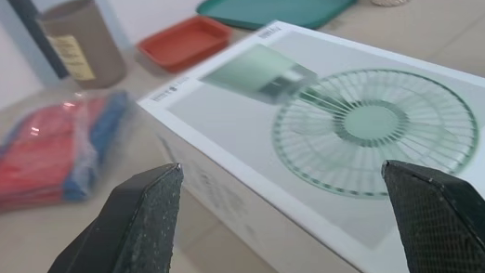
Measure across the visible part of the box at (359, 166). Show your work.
Real size ≈ 16.7 cm
Endpoints: (271, 266), (449, 67)
Apparent size = sqrt((449 - 271)^2 + (266 - 67)^2) = 267 px
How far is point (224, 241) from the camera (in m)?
0.274
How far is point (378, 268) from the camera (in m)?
0.141
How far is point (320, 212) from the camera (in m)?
0.165
